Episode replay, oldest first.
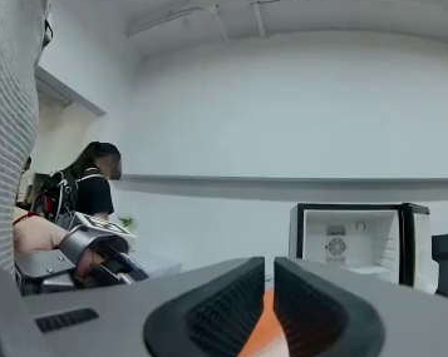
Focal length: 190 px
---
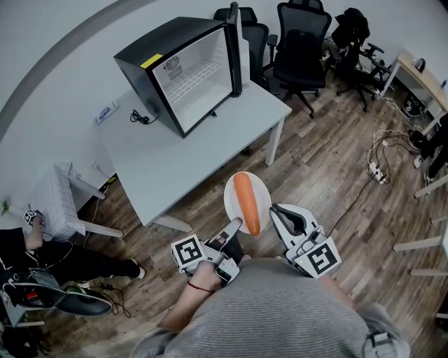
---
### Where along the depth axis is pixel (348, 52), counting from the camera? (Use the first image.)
1.31 m

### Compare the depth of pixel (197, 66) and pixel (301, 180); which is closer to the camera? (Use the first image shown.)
Pixel (301, 180)

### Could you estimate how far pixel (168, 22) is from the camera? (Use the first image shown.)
1.84 m

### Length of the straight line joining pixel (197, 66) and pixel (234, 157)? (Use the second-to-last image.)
1.26 m

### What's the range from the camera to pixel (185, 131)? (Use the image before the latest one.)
1.81 m

